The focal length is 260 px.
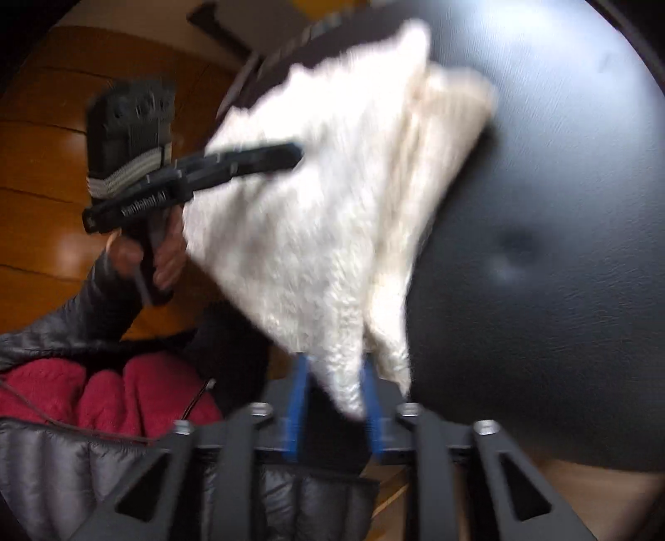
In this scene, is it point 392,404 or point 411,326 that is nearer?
point 392,404

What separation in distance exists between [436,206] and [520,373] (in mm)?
103

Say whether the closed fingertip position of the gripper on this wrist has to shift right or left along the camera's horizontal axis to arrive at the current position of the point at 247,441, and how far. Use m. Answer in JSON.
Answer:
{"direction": "left", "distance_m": 0.025}

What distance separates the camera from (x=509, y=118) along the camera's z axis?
0.102 metres

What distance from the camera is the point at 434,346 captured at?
0.131 m

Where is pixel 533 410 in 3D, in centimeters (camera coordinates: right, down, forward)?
(9.9, 5.8, 8.5)

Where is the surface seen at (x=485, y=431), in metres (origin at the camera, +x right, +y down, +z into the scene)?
(0.049, 0.044, 0.061)

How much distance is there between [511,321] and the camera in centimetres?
10.3

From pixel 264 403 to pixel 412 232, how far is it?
0.110 metres

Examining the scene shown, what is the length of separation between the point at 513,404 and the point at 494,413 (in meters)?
0.011

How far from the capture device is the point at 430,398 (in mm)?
127

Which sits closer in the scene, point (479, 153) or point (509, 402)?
point (509, 402)

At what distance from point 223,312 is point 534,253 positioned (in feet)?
1.251

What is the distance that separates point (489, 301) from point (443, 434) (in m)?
0.079

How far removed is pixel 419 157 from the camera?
0.409ft

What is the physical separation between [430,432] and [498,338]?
0.234 feet

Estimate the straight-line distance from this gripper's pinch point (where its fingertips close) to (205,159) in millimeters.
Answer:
164

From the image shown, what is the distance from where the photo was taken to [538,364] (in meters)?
0.089

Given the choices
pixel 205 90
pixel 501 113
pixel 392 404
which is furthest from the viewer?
pixel 205 90

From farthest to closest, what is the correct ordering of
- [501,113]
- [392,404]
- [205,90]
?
[205,90]
[501,113]
[392,404]

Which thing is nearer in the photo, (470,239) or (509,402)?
(509,402)

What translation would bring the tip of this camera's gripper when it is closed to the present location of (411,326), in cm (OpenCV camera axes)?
(4.5, -1.6, 1.4)

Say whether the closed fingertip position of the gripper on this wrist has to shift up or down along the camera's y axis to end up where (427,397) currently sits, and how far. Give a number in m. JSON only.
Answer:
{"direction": "down", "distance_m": 0.023}

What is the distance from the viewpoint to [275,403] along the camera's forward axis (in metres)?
0.082

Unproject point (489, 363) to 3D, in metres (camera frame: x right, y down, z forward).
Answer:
(0.080, 0.036, 0.108)

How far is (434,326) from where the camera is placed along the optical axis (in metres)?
0.133

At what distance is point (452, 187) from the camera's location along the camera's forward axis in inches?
5.26
